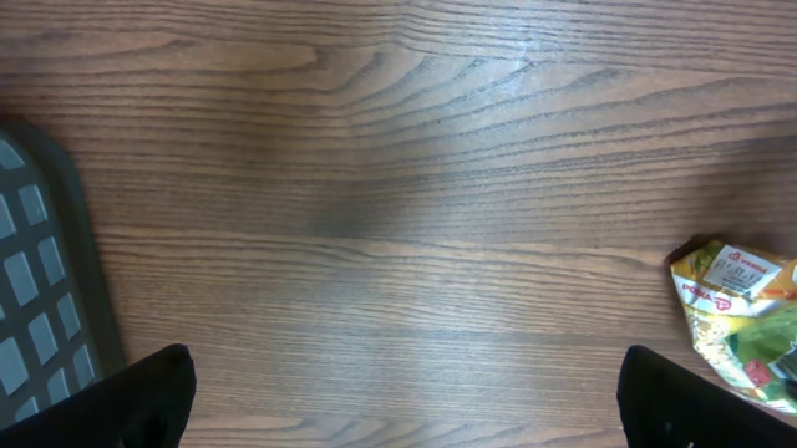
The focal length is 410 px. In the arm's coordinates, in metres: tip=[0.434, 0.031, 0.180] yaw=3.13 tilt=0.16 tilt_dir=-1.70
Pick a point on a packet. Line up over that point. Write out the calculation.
Packet: at (741, 312)
Going straight down, the gripper lands at: (394, 192)
Gap right in the picture ≈ 0.223 m
Gap up in the picture ≈ -0.066 m
Picture right, in the arm's axes = (cos(yaw), sin(yaw)) = (cos(3.13), sin(3.13)) = (-1.000, 0.012)
Picture up, in the arm's axes = (-sin(yaw), cos(yaw)) = (-0.012, -1.000)
Move = gap right × picture right + gap up × picture up = 0.223 × (-1.000, 0.012) + (-0.066) × (-0.012, -1.000) = (-0.222, 0.069) m
Target = tip + move = (0.434, 0.031) + (-0.222, 0.069) = (0.212, 0.100) m
Length of the move = √((-0.222)² + 0.069²) = 0.232 m
Lined up before the move (within 0.02 m)? 0.232 ≥ 0.02, so no
